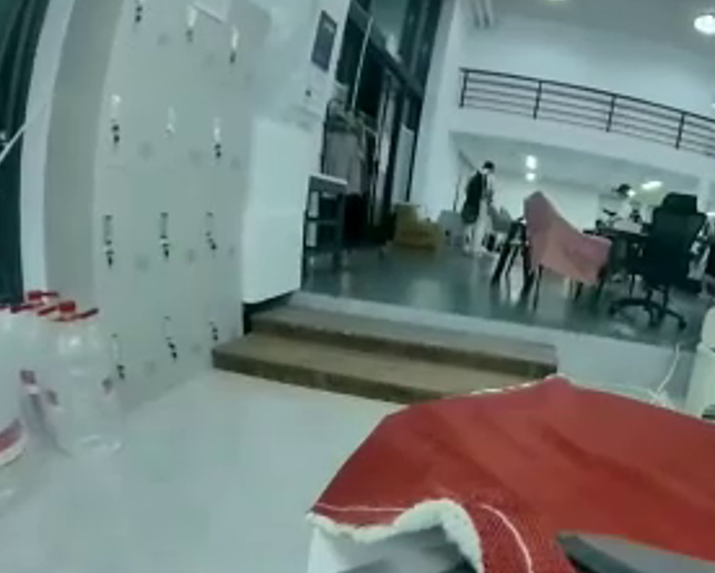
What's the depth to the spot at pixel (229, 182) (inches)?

87.1in

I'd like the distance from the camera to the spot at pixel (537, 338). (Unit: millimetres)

2216mm

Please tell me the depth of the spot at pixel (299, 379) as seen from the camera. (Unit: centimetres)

207.4cm

